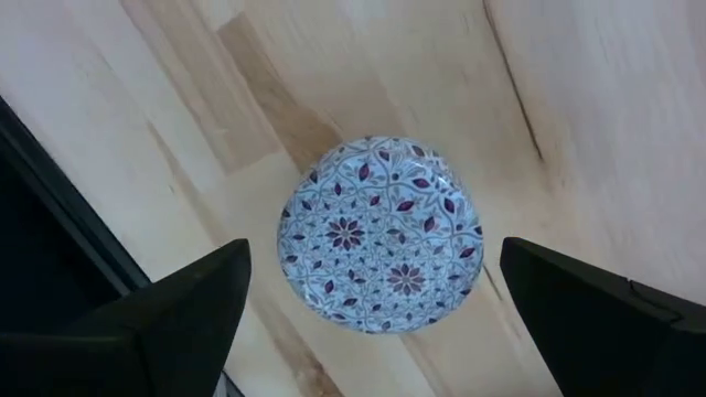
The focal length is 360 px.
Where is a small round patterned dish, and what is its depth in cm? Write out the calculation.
Pixel: (380, 231)
Opposite edges: (301, 298), (458, 181)
Span in the image = sqrt((458 - 301)^2 + (298 - 181)^2) = 196 px
True span ≈ 5.6 cm
Depth = focal length * true span / span in the image = 360 * 5.6 / 196 = 10.3 cm
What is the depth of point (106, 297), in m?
0.181
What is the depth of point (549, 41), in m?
0.112
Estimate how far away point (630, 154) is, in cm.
12.3
